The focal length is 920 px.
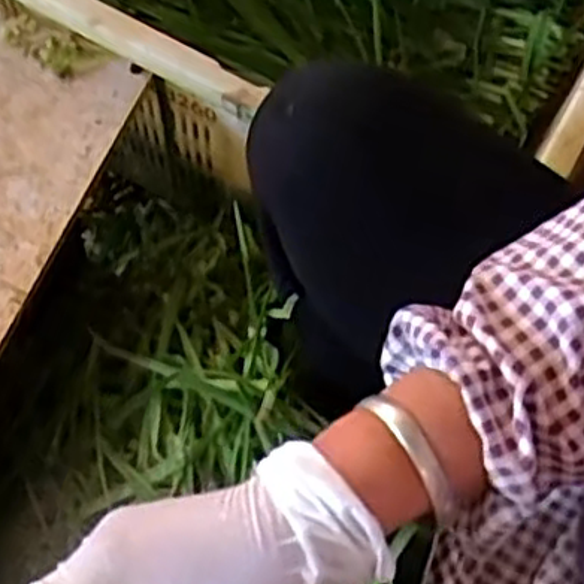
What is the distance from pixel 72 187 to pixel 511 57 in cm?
45.0

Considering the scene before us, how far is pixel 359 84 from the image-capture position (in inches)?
20.02

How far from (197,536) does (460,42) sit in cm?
65.3

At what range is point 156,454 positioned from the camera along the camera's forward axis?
2.081 ft

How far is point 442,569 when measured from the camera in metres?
0.47

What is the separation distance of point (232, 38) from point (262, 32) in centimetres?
2.8

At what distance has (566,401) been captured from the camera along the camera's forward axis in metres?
0.37

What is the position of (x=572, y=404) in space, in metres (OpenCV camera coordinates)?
(0.110, 0.043, 0.367)

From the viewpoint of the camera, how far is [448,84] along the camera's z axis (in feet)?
2.88

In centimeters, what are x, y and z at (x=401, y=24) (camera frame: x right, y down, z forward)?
(10.2, -24.9, 83.7)

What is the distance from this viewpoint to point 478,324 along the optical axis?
14.60 inches

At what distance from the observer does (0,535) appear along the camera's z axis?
0.67 meters

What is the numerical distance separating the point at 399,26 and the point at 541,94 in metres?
0.16

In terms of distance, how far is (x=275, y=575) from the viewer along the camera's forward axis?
33.6 cm

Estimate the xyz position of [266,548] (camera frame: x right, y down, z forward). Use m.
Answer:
(-0.009, 0.089, 0.337)

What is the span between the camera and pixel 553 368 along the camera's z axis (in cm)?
36.9

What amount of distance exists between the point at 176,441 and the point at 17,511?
12.8cm
